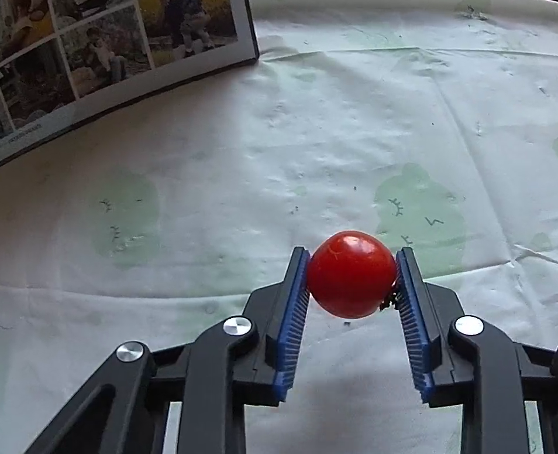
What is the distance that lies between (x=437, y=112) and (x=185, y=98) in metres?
0.176

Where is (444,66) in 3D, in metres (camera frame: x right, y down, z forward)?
(0.122, -0.119, 0.229)

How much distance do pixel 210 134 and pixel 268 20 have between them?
156 mm

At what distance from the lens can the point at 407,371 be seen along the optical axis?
12.6 centimetres

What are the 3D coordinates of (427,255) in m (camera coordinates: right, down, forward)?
(0.066, 0.014, 0.153)

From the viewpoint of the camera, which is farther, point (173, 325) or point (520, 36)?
point (520, 36)

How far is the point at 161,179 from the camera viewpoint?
0.657 feet

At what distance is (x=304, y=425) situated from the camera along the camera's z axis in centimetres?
12.1

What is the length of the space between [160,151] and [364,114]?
0.427ft

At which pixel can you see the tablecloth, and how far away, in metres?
(471,136), 0.188 metres

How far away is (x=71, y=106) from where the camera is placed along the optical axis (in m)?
0.235

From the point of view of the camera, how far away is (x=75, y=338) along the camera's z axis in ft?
0.494

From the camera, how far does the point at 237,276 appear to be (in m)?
0.160

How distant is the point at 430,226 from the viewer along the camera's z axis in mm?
161

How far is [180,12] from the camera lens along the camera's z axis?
223 millimetres

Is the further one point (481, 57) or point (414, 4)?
point (414, 4)

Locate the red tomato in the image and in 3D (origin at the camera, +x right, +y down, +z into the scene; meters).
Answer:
[352,282], at (0.022, 0.017, 0.109)

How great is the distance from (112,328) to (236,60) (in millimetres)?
208

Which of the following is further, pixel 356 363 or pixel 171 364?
pixel 356 363
